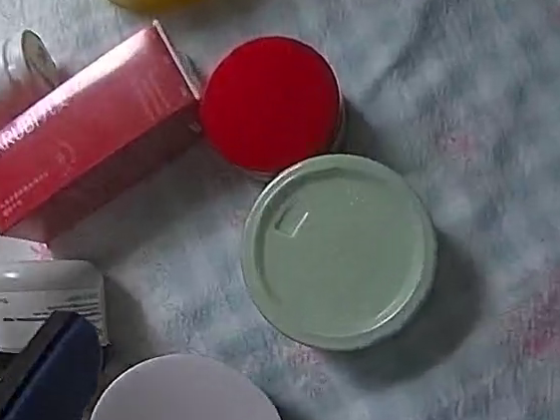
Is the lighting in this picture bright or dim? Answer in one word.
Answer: Dim
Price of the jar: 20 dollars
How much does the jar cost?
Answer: 20 dollars
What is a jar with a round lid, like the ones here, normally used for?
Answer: It is normally used to store something, such as cream or food, and keep it covered.
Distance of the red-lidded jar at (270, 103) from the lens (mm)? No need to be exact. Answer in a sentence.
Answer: It's 222 mm away.
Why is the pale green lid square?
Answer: The pale green lid is actually round, not square.
